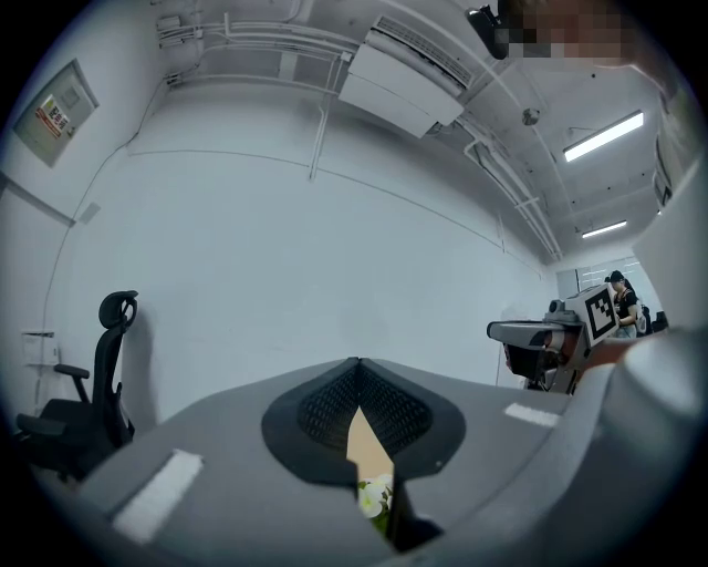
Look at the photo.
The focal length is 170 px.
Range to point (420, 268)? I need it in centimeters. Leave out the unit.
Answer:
115.3
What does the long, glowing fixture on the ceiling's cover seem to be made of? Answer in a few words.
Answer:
Plastic or glass
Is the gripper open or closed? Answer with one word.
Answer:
Closed
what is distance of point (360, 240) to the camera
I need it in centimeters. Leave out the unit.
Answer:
100.2
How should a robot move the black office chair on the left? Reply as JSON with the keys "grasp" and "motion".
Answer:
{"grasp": "hold the backrest or an armrest firmly", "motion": "push slowly and steadily so it does not tip"}
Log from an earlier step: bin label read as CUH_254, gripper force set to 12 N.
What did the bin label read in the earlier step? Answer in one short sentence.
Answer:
The bin label read CUH_254.
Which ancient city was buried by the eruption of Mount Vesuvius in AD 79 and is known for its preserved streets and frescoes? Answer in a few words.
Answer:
Pompeii
